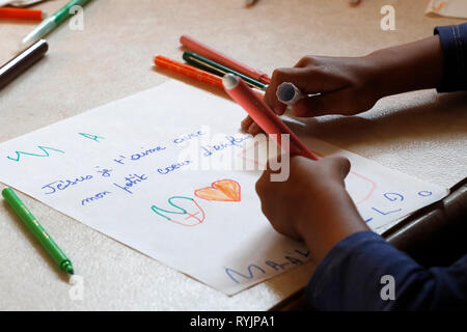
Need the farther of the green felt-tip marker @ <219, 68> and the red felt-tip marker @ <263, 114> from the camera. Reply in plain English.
In this photo, of the green felt-tip marker @ <219, 68> and the red felt-tip marker @ <263, 114>, the more distant one is the green felt-tip marker.
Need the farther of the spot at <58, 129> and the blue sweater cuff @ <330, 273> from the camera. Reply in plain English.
In this photo, of the spot at <58, 129> and the blue sweater cuff @ <330, 273>, the more distant one is the spot at <58, 129>.
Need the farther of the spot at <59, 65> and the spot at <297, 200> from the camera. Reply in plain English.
In this photo, of the spot at <59, 65> and the spot at <297, 200>, the more distant one is the spot at <59, 65>.
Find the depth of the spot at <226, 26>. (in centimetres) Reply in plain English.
The estimated depth of the spot at <226, 26> from the camera is 115.1 centimeters.
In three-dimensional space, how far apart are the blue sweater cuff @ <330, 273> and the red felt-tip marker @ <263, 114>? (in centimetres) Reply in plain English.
The 3D distance between the blue sweater cuff @ <330, 273> and the red felt-tip marker @ <263, 114> comes to 14.2 centimeters.
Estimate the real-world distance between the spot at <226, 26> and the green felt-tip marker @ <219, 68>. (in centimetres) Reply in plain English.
Straight-line distance, the spot at <226, 26> to the green felt-tip marker @ <219, 68>: 15.2 centimeters.
